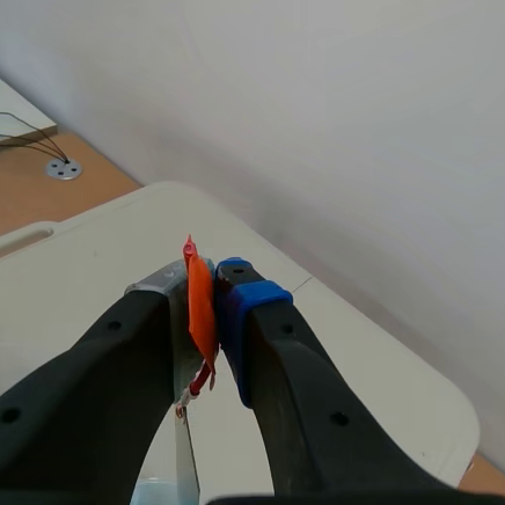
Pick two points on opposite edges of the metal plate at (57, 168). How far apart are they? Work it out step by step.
Physical size ~ 7.4 cm
Edge pixels: (45, 169), (81, 169)
Apparent size = 81 - 45 = 36 px
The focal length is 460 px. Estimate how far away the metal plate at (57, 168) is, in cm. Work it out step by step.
Distance = focal length * physical size / apparent size = 460 * 7.4 / 36 = 94.6 cm
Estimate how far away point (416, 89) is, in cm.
55.7
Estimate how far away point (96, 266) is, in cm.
55.1
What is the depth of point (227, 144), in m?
0.798
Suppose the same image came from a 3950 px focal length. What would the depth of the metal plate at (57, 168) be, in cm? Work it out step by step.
Distance = focal length * physical size / apparent size = 3950 * 7.4 / 36 = 811.9 cm
